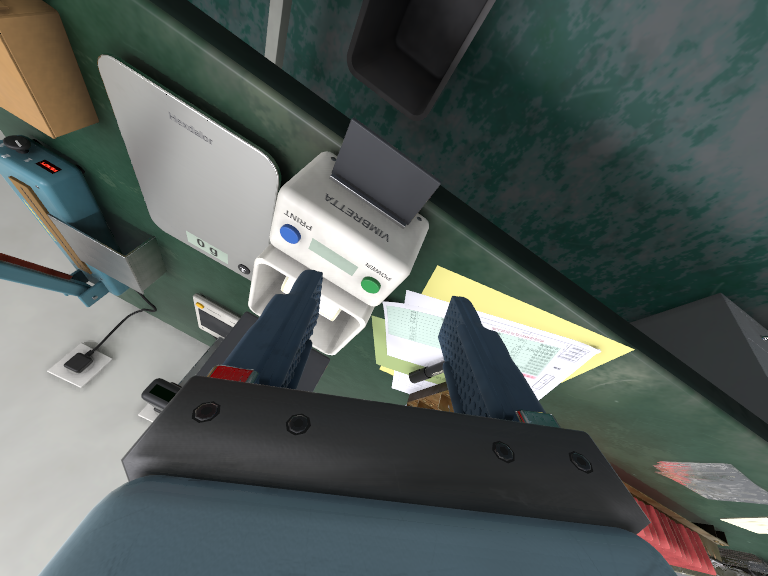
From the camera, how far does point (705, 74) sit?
24.83 inches

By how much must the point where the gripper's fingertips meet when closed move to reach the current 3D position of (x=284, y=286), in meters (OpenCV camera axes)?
(-0.098, -0.011, 0.124)

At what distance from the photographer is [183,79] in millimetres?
236

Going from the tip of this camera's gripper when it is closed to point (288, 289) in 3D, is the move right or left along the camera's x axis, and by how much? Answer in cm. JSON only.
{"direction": "left", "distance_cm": 9.4}

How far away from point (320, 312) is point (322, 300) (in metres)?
0.019

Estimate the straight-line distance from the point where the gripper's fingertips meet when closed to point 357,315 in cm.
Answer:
9.4

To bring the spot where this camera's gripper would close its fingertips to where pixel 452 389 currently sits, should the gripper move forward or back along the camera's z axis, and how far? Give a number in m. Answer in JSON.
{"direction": "back", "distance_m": 0.033}

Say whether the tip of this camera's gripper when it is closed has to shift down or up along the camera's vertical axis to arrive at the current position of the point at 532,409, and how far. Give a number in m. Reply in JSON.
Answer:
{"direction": "down", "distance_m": 0.027}

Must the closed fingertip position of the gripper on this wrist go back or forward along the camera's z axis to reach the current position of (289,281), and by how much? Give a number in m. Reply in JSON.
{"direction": "forward", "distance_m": 0.119}

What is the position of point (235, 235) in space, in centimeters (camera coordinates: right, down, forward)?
(-18.0, -6.3, 34.1)

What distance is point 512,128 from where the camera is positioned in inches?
32.63

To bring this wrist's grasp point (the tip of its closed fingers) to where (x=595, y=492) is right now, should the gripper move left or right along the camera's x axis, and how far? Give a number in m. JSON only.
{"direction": "right", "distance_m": 0.042}

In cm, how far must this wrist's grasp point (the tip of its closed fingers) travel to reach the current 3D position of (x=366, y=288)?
7.3

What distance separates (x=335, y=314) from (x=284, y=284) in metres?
0.057

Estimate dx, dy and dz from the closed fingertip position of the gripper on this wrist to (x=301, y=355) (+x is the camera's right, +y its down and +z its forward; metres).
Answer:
(-0.035, 0.019, -0.034)

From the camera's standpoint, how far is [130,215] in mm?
430

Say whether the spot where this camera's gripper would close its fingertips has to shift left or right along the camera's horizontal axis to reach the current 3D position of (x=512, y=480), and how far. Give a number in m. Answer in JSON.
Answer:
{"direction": "right", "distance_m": 0.025}

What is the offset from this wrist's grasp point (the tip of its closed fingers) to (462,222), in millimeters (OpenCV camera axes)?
(70, -68, 97)

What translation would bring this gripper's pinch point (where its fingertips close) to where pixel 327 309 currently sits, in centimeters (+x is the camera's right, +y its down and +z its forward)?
(-5.6, 1.2, 12.9)
